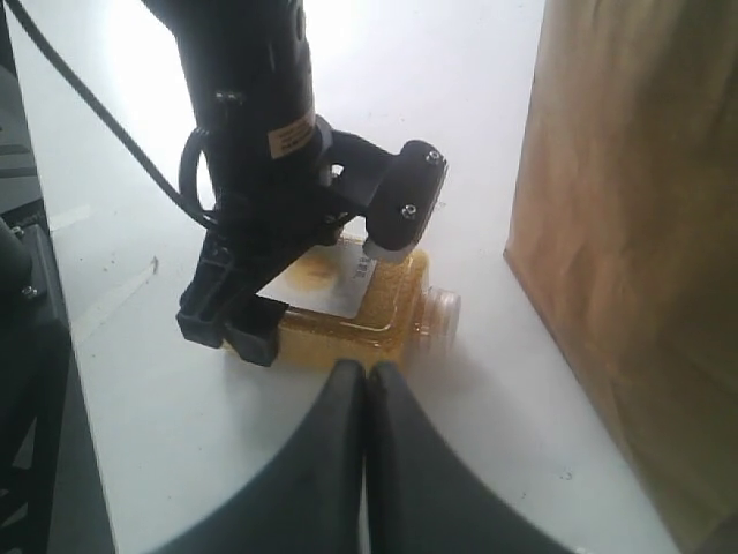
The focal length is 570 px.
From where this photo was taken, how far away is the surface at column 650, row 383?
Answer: around 24.6 cm
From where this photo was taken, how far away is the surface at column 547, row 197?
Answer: around 31.3 cm
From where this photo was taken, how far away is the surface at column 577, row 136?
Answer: around 26.3 cm
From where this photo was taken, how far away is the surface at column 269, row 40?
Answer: around 22.4 cm
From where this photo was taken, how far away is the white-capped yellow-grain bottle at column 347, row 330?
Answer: around 30.7 cm
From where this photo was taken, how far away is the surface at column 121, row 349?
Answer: around 39.5 cm
